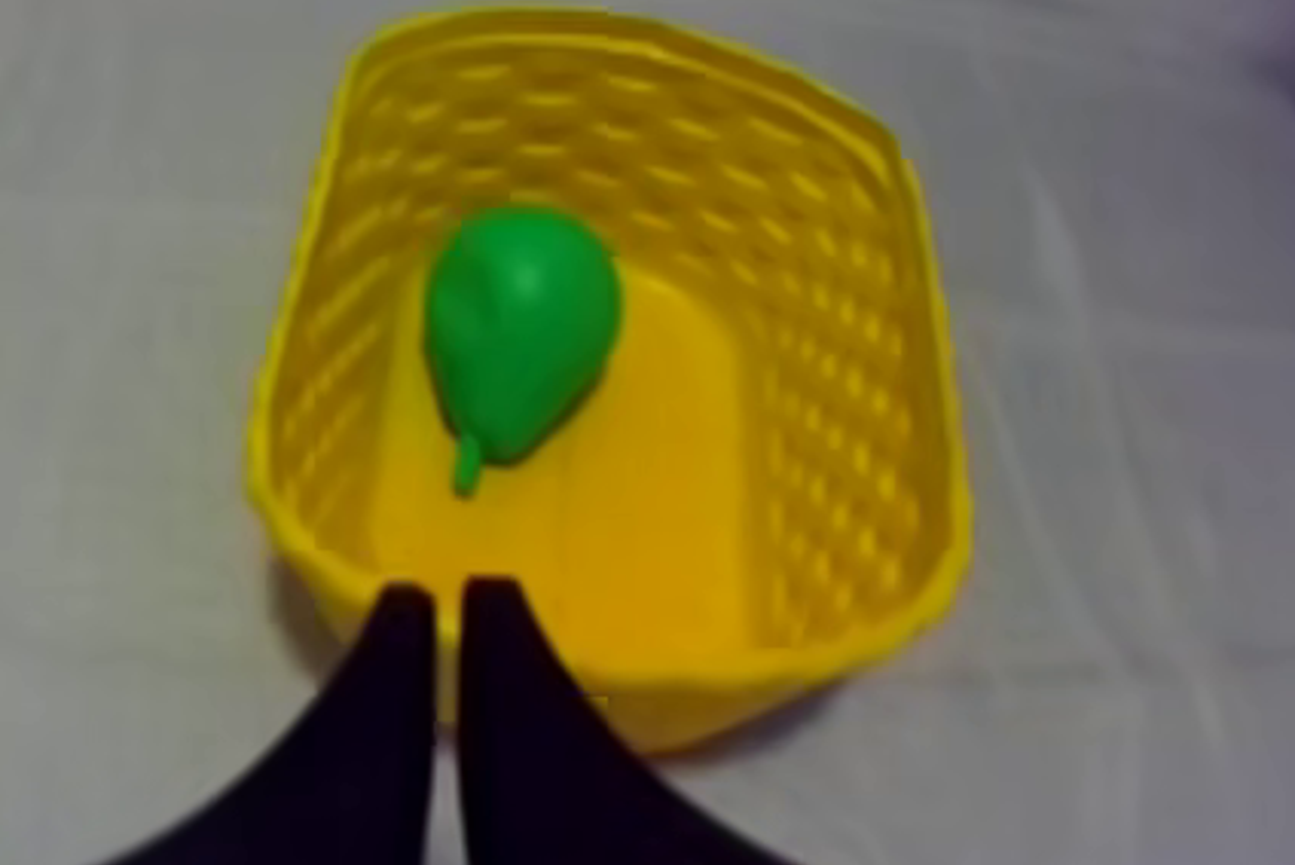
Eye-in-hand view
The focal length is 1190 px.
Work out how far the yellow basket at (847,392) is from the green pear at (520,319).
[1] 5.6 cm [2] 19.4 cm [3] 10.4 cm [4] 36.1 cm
[3] 10.4 cm
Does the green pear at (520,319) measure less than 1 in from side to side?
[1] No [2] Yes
[1] No
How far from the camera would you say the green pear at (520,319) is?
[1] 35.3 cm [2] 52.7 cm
[1] 35.3 cm
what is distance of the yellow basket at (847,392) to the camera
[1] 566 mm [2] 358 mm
[2] 358 mm
